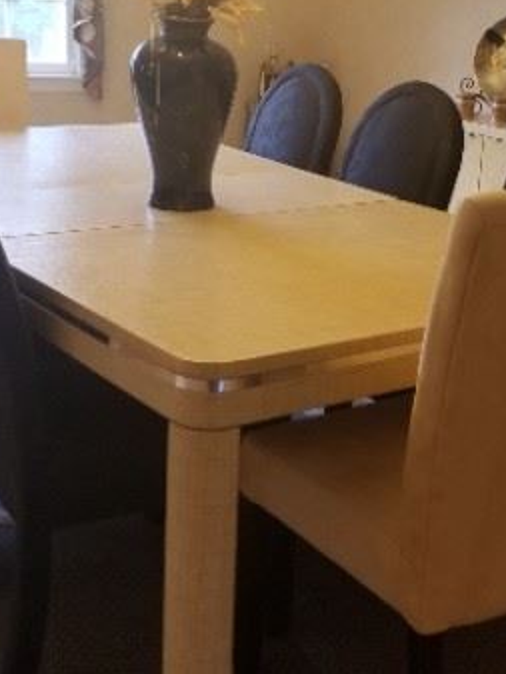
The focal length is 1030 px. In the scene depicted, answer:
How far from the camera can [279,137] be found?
10.5 feet

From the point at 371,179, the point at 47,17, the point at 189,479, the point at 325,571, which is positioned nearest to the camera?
the point at 189,479

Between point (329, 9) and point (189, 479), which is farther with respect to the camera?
point (329, 9)

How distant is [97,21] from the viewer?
15.0 feet

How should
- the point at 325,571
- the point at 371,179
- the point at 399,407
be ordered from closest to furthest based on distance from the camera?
the point at 399,407
the point at 325,571
the point at 371,179

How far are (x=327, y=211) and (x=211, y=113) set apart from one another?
37 centimetres

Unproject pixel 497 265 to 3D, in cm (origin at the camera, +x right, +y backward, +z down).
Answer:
(29, -123, -9)

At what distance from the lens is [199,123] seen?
2.16 m

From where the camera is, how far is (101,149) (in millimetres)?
2915

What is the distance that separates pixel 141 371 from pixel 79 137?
70.3 inches

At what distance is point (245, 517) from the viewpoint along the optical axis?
6.20ft

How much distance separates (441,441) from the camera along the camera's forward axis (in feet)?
4.43

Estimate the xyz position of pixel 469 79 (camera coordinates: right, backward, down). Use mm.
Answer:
(942, -4370, -1124)

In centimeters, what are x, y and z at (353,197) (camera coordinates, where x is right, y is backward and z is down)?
(24, -249, -34)

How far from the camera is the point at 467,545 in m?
1.44

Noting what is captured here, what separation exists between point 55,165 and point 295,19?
9.58 feet

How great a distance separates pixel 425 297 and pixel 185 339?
1.53 ft

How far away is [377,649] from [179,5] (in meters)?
1.31

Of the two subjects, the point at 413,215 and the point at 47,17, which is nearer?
the point at 413,215

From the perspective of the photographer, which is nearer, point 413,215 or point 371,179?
point 413,215

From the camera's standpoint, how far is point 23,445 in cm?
165

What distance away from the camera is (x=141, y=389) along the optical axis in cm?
147

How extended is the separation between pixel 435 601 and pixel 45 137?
207cm
